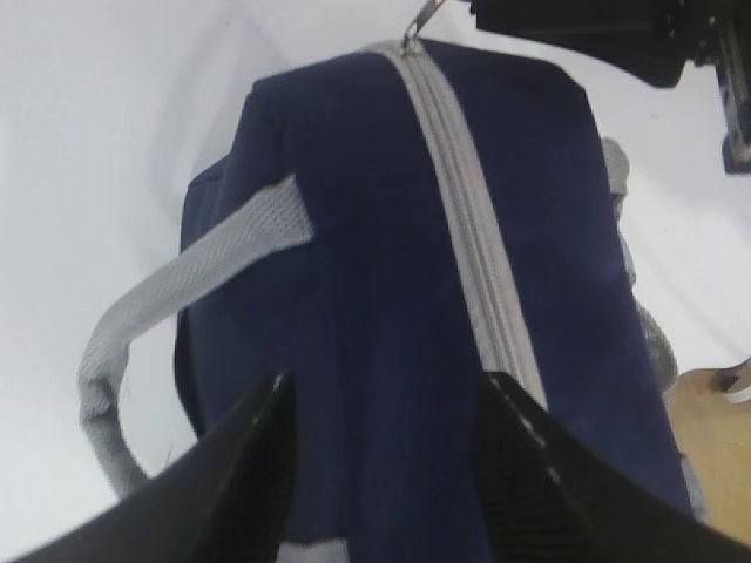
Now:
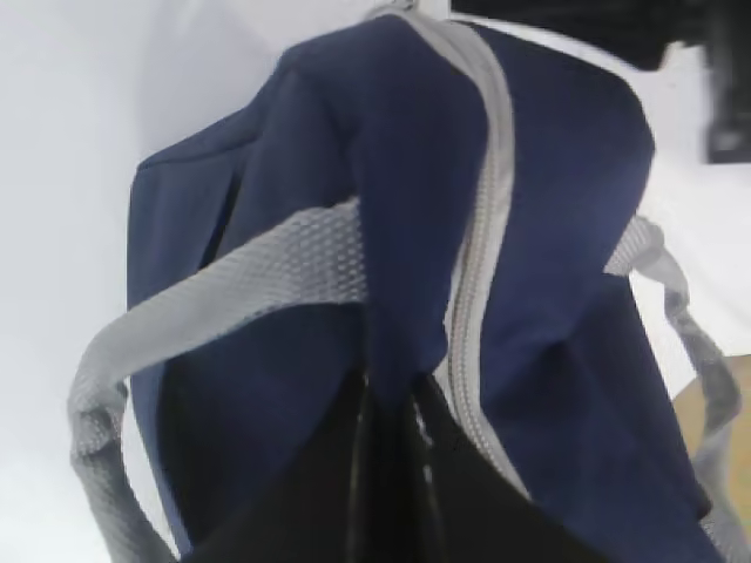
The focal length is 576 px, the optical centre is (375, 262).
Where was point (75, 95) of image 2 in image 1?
[107, 89]
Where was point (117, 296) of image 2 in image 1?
[129, 270]
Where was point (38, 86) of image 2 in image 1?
[74, 79]
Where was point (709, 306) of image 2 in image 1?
[681, 321]
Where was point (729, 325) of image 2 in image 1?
[700, 340]
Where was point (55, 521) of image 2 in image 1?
[55, 474]
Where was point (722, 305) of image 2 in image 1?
[694, 321]
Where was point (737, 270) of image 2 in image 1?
[709, 289]
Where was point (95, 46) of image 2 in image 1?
[128, 47]
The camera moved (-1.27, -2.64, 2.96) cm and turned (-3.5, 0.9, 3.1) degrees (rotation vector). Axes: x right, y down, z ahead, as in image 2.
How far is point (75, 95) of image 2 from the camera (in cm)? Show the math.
In image 1: (107, 89)
Lens distortion: small
With the camera's turn undone = (107, 89) rotated by (3.5, -0.9, -3.1) degrees = (80, 64)
Disparity in y = 64 - 95 = -31 px
Pixels from centre = 64 - 262 = -198 px
Depth = (focal length × move down - pixels from centre × move ahead) / disparity = (576 × (-2.64) - (-198) × 2.96) / (-31) = (-1520.64 - (-586.08)) / (-31) = -934.56 / (-31) = 30.1 cm
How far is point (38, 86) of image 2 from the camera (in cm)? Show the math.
In image 1: (74, 79)
Lens distortion: small
With the camera's turn undone = (74, 79) rotated by (3.5, -0.9, -3.1) degrees = (45, 55)
Disparity in y = 55 - 86 = -31 px
Pixels from centre = 55 - 262 = -207 px
Depth = (focal length × move down - pixels from centre × move ahead) / disparity = (576 × (-2.64) - (-207) × 2.96) / (-31) = (-1520.64 - (-612.72)) / (-31) = -907.92 / (-31) = 29.3 cm
